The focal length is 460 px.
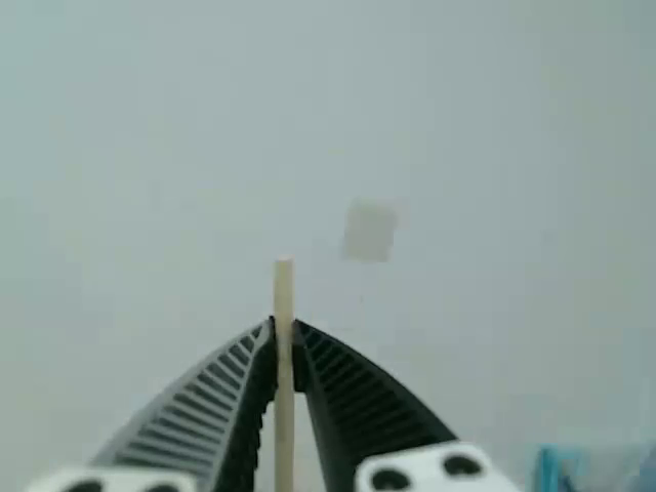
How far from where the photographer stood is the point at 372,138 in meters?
0.470

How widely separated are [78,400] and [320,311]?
0.248 meters

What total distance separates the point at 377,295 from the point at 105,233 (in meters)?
0.279

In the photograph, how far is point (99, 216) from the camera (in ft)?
1.364

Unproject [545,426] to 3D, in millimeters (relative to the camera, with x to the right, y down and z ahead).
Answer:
(288, 235, 611)

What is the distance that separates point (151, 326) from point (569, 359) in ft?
1.673

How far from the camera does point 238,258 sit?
0.457 meters

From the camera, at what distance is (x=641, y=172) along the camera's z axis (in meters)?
0.563

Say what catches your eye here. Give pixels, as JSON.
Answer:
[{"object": "wooden chopstick", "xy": [283, 292]}]

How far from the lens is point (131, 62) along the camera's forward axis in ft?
1.303

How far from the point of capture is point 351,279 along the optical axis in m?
0.496

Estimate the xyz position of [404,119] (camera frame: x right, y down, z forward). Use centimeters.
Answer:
(7.9, -13.2, 47.4)

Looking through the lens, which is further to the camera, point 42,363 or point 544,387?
point 544,387

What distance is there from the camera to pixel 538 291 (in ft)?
1.851

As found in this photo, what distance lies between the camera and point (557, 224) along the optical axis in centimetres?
55.0

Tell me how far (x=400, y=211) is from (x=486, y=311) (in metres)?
0.168

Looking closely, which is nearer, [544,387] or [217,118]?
[217,118]
